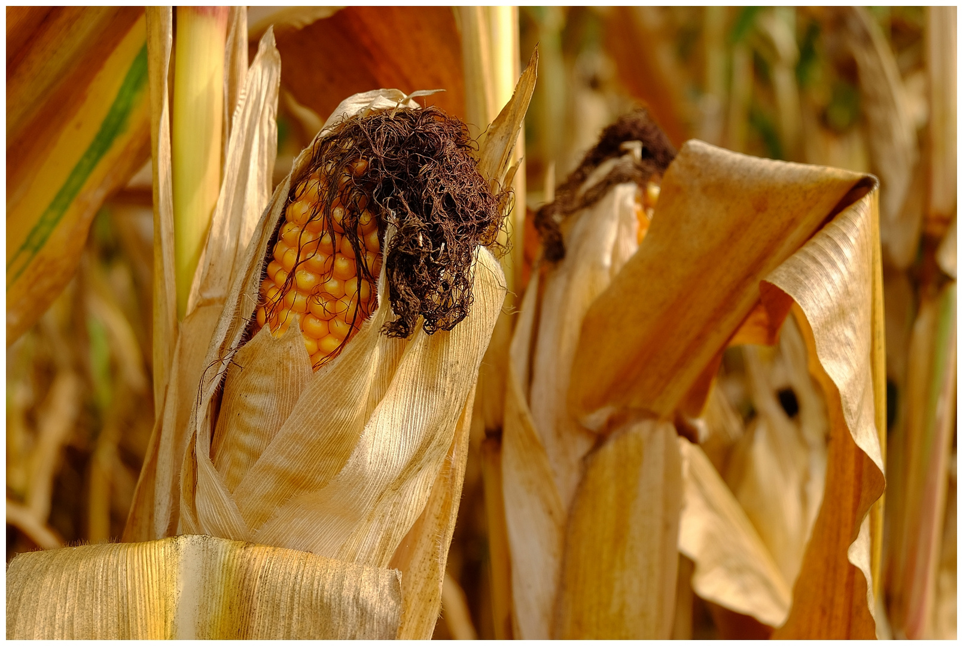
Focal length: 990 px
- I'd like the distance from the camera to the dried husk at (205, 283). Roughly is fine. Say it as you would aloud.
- two hundred seventy-two millimetres
